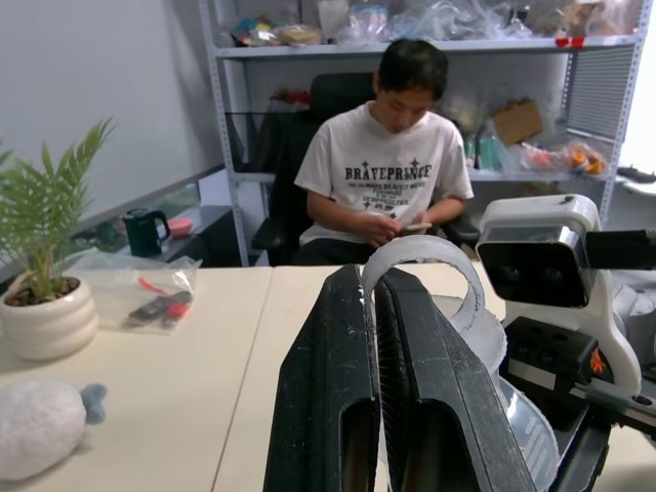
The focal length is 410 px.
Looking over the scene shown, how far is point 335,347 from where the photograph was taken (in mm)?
67

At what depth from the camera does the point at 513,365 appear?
173mm

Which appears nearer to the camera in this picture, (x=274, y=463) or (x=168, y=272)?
(x=274, y=463)

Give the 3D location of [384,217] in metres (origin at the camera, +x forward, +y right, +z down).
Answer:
(1.147, 0.159, -0.087)

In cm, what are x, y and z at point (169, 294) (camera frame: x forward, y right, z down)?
(59.3, -23.5, 6.8)

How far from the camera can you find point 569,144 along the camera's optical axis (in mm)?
1563

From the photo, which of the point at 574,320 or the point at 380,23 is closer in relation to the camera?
the point at 574,320

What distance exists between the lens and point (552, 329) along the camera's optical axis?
180 mm

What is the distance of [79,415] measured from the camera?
34.8cm

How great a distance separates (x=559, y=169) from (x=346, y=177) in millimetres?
885

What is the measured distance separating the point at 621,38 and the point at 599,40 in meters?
0.069

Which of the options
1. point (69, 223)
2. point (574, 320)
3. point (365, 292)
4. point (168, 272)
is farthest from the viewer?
point (168, 272)

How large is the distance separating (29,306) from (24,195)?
5.13 inches

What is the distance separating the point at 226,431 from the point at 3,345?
0.338 m

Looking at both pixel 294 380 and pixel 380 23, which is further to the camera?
pixel 380 23

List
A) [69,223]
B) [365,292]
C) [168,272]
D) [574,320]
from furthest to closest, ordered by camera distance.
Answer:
[168,272] → [69,223] → [574,320] → [365,292]

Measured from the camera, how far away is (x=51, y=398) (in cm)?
33.8

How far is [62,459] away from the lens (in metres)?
0.339

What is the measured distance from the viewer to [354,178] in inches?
47.34

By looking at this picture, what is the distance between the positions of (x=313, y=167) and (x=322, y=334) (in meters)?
1.188

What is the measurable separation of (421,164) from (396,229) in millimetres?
214

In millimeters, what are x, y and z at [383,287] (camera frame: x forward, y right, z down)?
(85, 12, 8)

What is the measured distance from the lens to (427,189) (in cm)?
121.5
